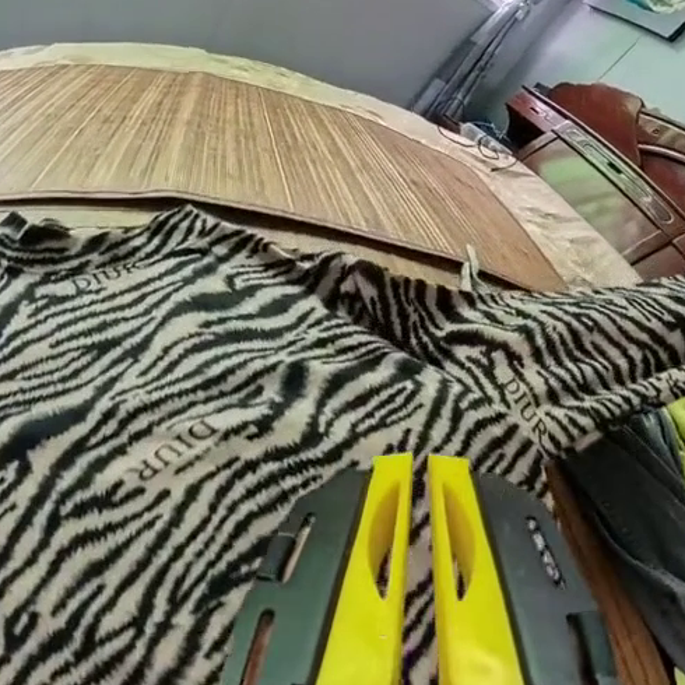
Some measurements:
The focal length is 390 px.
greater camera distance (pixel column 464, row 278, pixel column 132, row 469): pixel column 464, row 278
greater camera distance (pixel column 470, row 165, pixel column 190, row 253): pixel column 470, row 165
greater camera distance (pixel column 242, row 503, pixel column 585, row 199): pixel column 585, row 199
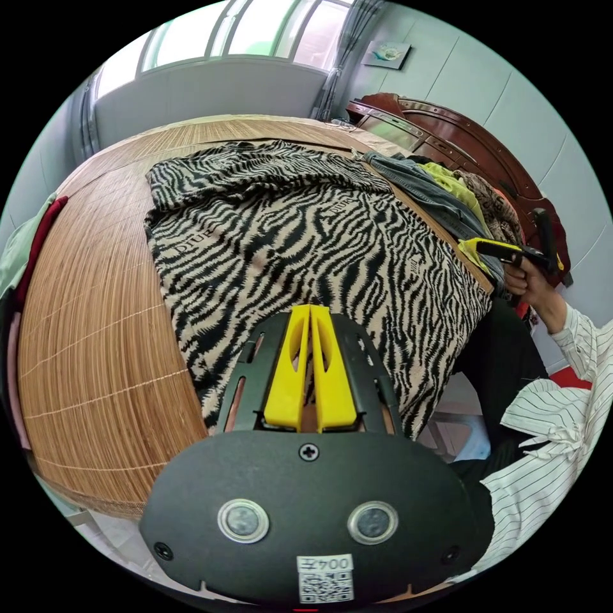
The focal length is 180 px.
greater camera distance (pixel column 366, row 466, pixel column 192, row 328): pixel column 192, row 328
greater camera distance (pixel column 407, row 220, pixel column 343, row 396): pixel column 407, row 220
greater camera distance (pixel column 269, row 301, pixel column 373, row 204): pixel column 373, row 204
